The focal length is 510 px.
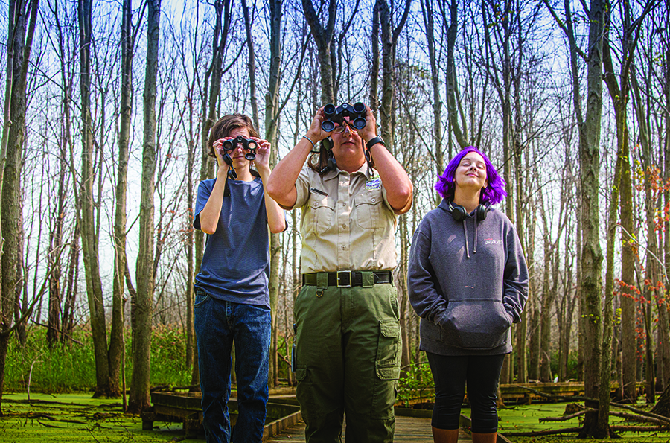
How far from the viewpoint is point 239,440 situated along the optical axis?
2107mm

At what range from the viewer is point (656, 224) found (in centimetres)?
782

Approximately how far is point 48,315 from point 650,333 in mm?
11325

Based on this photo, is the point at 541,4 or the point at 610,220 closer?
the point at 610,220

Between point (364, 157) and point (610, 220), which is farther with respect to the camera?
point (610, 220)

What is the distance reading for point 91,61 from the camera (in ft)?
25.3

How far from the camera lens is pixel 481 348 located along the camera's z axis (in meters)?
2.14

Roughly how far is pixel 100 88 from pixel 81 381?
4593 mm

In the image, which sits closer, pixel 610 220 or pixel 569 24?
pixel 610 220

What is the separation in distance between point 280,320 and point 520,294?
1421 centimetres

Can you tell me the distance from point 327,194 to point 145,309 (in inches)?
153

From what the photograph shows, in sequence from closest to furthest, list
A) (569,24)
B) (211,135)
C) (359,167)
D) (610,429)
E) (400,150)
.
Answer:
(359,167) < (211,135) < (610,429) < (569,24) < (400,150)

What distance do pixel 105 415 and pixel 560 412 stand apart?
515 centimetres

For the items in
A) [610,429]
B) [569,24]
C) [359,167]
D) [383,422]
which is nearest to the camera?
[383,422]

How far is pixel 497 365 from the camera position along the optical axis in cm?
218

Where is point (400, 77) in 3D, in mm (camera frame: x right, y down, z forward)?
(1271, -2818, 9992)

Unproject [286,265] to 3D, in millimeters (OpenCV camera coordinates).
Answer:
(-1222, 1118, 13031)

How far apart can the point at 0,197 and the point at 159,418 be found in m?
2.28

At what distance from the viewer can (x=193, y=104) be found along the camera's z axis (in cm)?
949

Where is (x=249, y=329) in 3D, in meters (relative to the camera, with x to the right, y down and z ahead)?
(-0.37, 0.46, 2.18)

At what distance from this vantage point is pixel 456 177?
2451 millimetres

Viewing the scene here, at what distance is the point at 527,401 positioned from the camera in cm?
736

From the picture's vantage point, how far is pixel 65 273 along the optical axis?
12.4m
